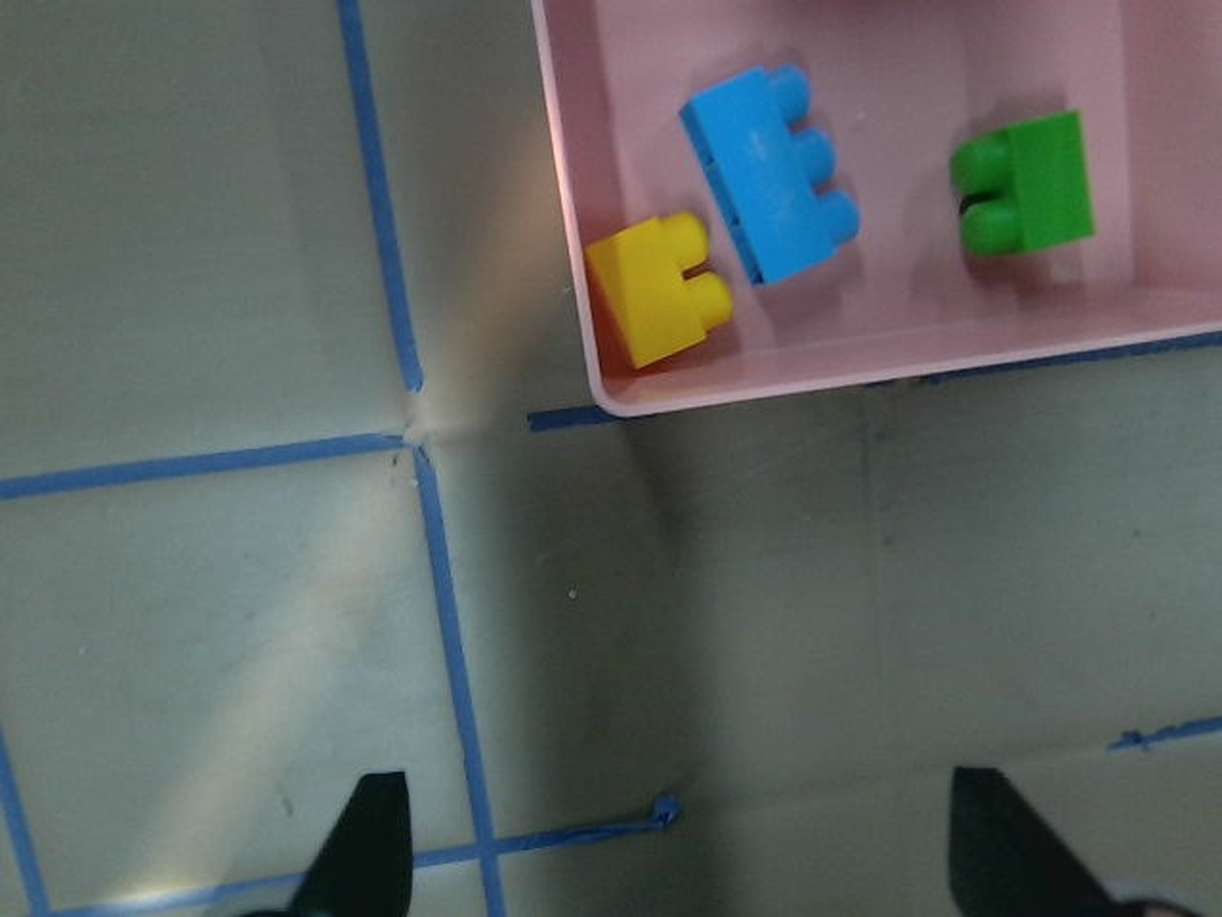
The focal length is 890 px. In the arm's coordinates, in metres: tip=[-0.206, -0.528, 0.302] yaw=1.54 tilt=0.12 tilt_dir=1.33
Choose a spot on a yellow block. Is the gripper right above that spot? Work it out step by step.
Yellow block: pixel (663, 310)
Where the gripper would land: (576, 492)
Offset right in the image ≈ 0.041 m
Offset up in the image ≈ 0.092 m
Image right, in the arm's axes = (cos(yaw), sin(yaw)) = (cos(1.54), sin(1.54)) = (0.031, 1.000)
Image up, in the arm's axes = (-sin(yaw), cos(yaw)) = (-1.000, 0.031)
Move = offset right × image right + offset up × image up = 0.041 × (0.031, 1.000) + 0.092 × (-1.000, 0.031) = (-0.091, 0.044) m
New position = tip + move = (-0.206, -0.528) + (-0.091, 0.044) = (-0.297, -0.484) m
Distance to move = √((-0.091)² + 0.044²) = 0.101 m
Lined up (within 0.02 m)? 0.101 ≥ 0.02, so no
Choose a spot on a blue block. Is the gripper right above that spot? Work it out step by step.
Blue block: pixel (766, 170)
Where the gripper would land: (576, 492)
Offset right in the image ≈ 0.091 m
Offset up in the image ≈ 0.156 m
Image right, in the arm's axes = (cos(yaw), sin(yaw)) = (cos(1.54), sin(1.54)) = (0.031, 1.000)
Image up, in the arm's axes = (-sin(yaw), cos(yaw)) = (-1.000, 0.031)
Move = offset right × image right + offset up × image up = 0.091 × (0.031, 1.000) + 0.156 × (-1.000, 0.031) = (-0.153, 0.096) m
New position = tip + move = (-0.206, -0.528) + (-0.153, 0.096) = (-0.359, -0.432) m
Distance to move = √((-0.153)² + 0.096²) = 0.181 m
Lined up (within 0.02 m)? 0.181 ≥ 0.02, so no
